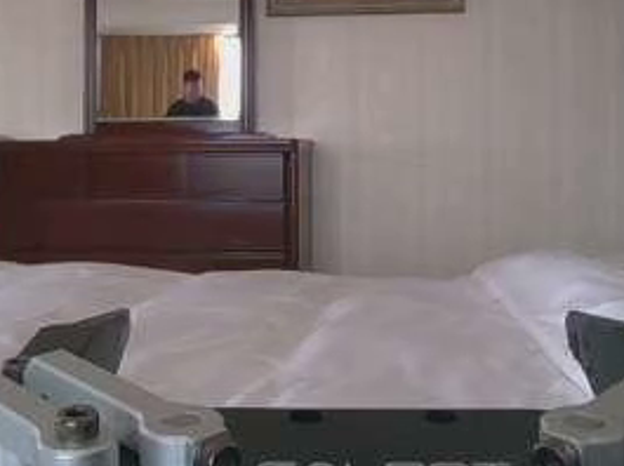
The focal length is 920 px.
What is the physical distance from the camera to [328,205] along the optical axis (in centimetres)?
374.6

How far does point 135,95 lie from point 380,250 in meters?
1.181

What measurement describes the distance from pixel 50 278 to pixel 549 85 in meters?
2.536

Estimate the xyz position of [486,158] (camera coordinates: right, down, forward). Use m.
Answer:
(0.694, -0.300, 3.671)

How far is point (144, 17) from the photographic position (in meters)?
3.714

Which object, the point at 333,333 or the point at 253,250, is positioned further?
the point at 253,250

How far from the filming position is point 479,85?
3.647 metres

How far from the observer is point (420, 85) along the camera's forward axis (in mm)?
3669

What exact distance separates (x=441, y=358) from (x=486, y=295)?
1.812ft

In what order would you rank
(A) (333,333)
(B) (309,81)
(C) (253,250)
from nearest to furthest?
1. (A) (333,333)
2. (C) (253,250)
3. (B) (309,81)

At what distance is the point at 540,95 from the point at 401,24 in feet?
2.030

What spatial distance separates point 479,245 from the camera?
145.73 inches

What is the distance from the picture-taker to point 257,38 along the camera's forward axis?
3.706 metres

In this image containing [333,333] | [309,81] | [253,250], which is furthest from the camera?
[309,81]

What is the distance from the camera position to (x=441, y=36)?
3643mm

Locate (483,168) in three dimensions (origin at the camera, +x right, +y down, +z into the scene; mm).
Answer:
(684, -262, 3675)

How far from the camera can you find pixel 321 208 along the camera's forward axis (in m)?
3.750

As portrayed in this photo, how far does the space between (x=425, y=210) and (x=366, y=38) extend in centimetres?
73.0

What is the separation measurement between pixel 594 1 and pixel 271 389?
3.082 meters

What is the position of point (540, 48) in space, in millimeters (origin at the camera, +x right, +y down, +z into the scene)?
(909, -736, 3611)

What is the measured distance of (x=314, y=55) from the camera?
3695 mm
